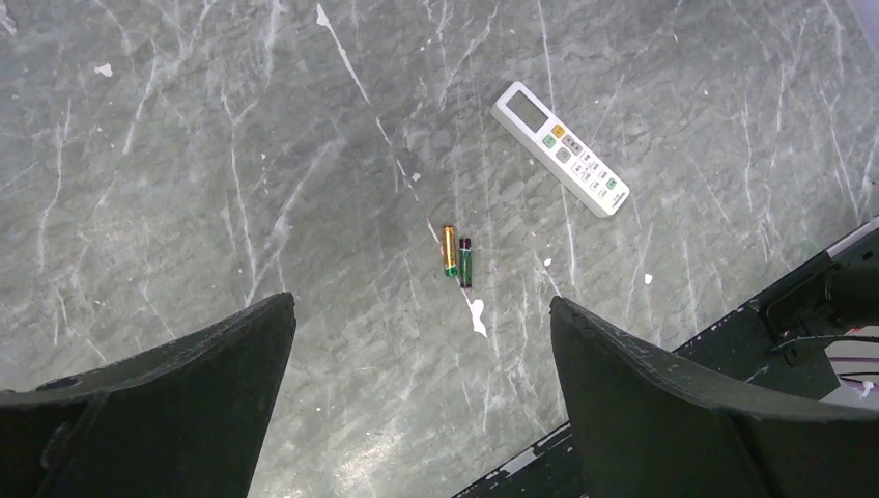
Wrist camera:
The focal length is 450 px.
> Report the longest visible dimension of the white remote control. Use metres. Leave out the unit.
0.147
> So how far is the white remote control at (520, 111) from the gold battery at (450, 239), in metres? Leave out the unit.
0.133
> How wide is the white remote control from the gripper's point of view, in metres? Leave out the unit.
0.038
> depth of the white remote control
Use metres. Leave out the unit.
0.403
